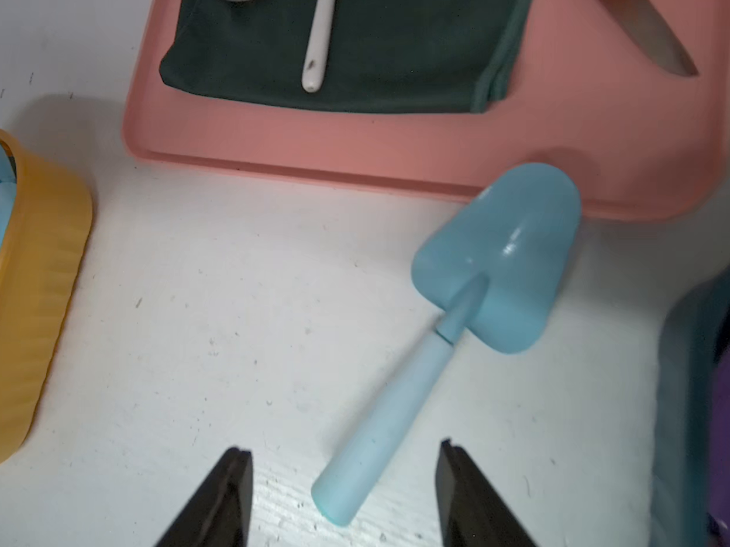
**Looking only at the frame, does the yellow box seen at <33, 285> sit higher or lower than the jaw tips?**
Higher

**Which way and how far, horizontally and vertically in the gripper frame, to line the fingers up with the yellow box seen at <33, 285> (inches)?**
Left 8.6 in, down 2.4 in

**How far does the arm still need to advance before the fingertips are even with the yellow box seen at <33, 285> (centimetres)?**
About 16.9 cm

